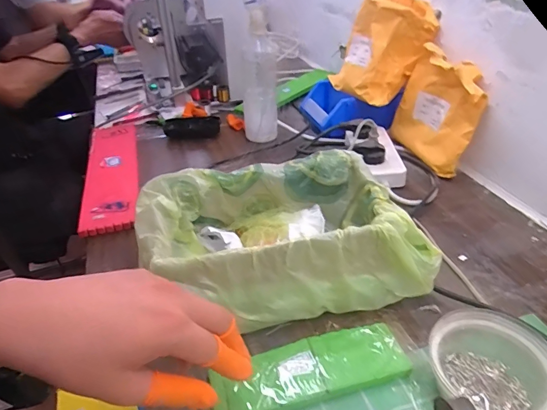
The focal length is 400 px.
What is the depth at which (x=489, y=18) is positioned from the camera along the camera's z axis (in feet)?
1.82

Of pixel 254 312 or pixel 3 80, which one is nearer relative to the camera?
pixel 254 312

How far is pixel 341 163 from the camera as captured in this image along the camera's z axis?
0.47 meters

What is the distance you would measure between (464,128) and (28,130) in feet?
3.34

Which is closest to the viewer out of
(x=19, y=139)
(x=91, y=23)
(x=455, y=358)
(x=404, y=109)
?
(x=455, y=358)

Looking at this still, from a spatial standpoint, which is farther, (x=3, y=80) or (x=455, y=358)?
(x=3, y=80)

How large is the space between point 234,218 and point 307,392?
0.21 m

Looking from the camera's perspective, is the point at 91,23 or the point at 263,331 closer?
the point at 263,331

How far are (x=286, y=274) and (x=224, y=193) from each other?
0.13m

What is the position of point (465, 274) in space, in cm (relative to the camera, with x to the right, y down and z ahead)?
(22.7, 8.2, 47.4)

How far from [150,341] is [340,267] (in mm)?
202

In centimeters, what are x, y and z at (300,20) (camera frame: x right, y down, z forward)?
(7.3, -50.4, 109.7)

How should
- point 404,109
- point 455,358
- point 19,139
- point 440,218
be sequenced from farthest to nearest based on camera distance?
1. point 19,139
2. point 404,109
3. point 440,218
4. point 455,358

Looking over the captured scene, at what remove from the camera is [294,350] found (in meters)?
0.38

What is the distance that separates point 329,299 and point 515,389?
0.567 ft

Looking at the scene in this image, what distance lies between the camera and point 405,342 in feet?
1.26

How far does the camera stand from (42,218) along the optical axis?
876mm

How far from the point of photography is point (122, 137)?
76.2 centimetres

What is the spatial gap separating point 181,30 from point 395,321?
84.5cm

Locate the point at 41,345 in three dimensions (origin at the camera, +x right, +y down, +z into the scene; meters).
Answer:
(-0.132, 0.080, 0.229)

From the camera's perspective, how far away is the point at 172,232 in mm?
459

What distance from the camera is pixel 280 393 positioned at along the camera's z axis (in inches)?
13.49

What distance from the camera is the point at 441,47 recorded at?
65.1 cm
